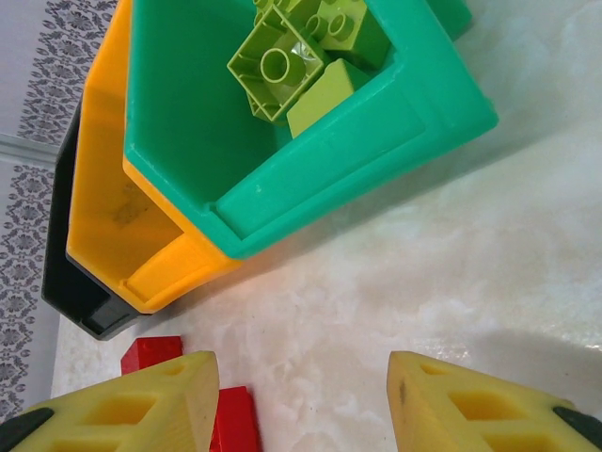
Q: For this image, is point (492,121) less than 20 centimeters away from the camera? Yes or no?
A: Yes.
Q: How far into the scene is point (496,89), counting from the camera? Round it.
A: 12 centimeters.
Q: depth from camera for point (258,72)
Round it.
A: 16 centimeters.
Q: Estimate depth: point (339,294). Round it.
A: 16 centimeters.
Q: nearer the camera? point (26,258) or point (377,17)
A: Point (377,17).
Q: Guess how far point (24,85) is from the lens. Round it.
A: 58 centimeters.
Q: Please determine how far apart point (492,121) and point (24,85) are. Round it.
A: 72 centimeters.
